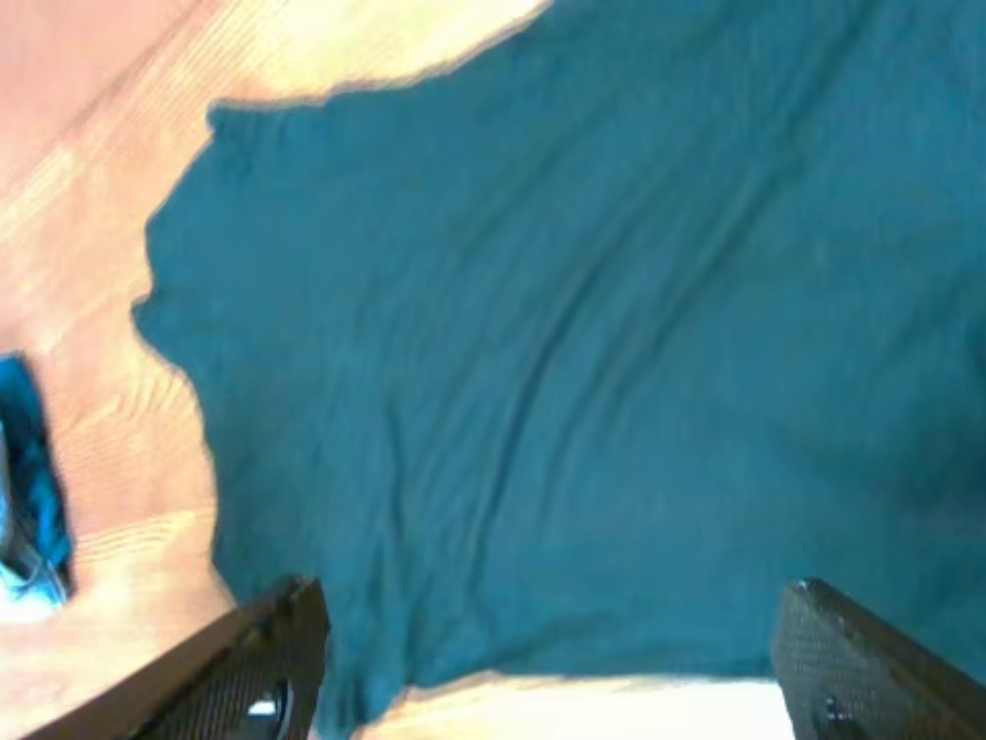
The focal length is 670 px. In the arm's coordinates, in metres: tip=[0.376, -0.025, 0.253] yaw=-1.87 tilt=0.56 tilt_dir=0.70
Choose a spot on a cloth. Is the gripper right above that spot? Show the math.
Cloth: pixel (639, 311)
Going straight down, the gripper lands at: (805, 375)
Offset right in the picture ≈ -0.087 m
Offset up in the picture ≈ 0.029 m
Picture right, in the arm's axes = (cos(yaw), sin(yaw)) = (cos(-1.87), sin(-1.87)) = (-0.295, -0.956)
Picture up, in the arm's axes = (-sin(yaw), cos(yaw)) = (0.956, -0.295)
Move = offset right · picture right + offset up · picture up = -0.087 · (-0.295, -0.956) + 0.029 · (0.956, -0.295) = (0.053, 0.075) m
Goal = tip + move = (0.376, -0.025) + (0.053, 0.075) = (0.429, 0.050) m
Distance to move = √(0.053² + 0.075²) = 0.092 m
Lined up (within 0.02 m)? 0.092 ≥ 0.02, so no
